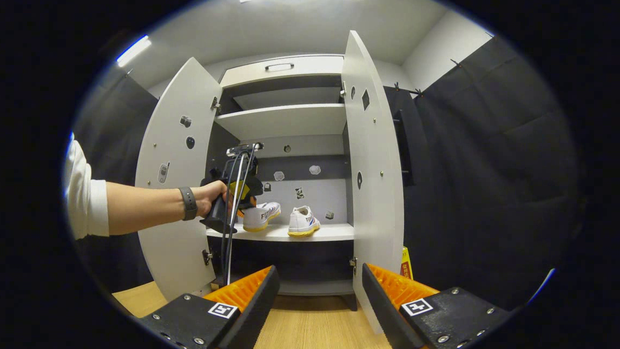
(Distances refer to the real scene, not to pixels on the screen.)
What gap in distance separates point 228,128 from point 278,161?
0.967ft

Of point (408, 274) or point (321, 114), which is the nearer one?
point (408, 274)

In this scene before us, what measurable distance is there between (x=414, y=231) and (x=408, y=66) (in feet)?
7.366

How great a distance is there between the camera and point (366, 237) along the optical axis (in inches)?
12.39

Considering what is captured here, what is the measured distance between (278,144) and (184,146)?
47.3 cm

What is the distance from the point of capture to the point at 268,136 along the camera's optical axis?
2.654ft

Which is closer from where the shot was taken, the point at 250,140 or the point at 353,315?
the point at 353,315

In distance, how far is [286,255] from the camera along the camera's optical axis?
0.662m

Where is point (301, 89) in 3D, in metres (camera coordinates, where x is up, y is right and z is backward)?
(0.427, -0.041, -0.676)

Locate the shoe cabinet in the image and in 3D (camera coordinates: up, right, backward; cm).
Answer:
(270, 236), at (-20.4, -11.8, -47.2)

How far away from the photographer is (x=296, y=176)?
78.3 centimetres

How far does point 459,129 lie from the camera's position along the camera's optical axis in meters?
0.668

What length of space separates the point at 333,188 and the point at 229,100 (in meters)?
0.654

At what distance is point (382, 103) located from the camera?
228 millimetres

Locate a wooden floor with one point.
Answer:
(317, 333)

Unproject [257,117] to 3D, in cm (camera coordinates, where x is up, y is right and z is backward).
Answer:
(24.8, -20.0, -60.4)

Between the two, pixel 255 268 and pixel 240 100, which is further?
pixel 240 100

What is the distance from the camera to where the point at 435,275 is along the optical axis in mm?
647

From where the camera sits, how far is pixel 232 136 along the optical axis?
0.740 m
